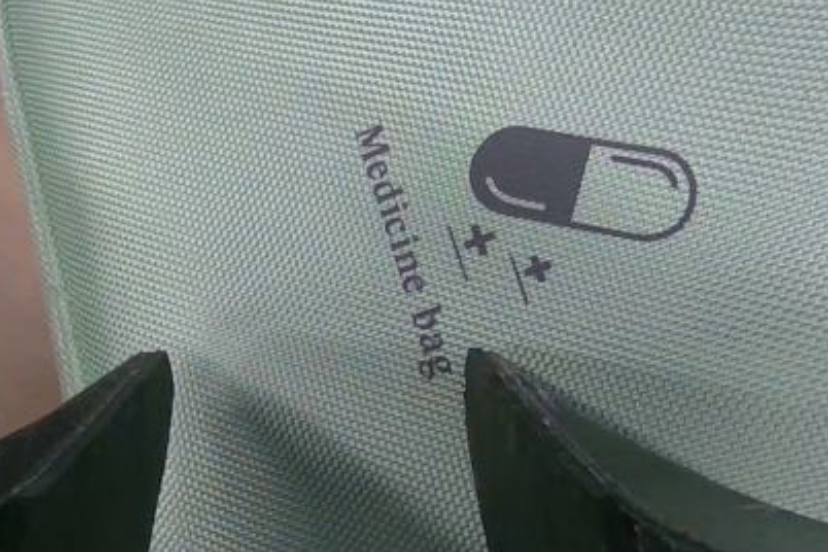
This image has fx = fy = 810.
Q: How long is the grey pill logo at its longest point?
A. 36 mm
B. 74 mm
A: A
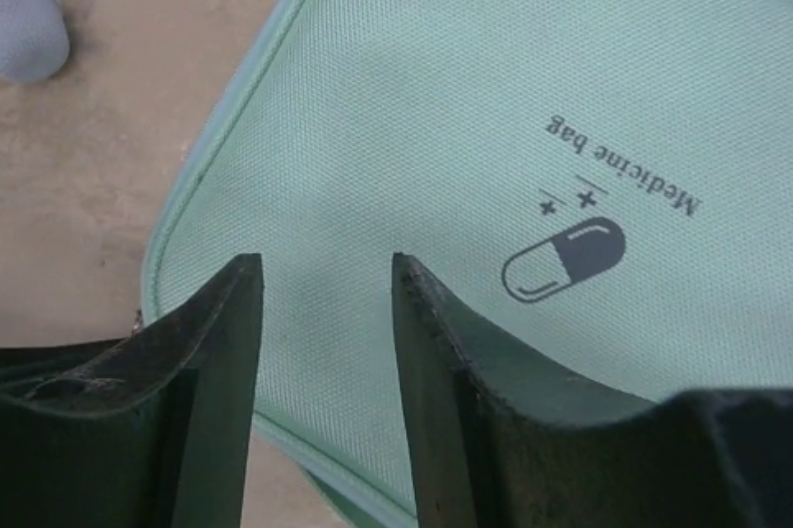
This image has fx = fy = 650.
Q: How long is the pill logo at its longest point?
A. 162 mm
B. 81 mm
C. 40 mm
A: C
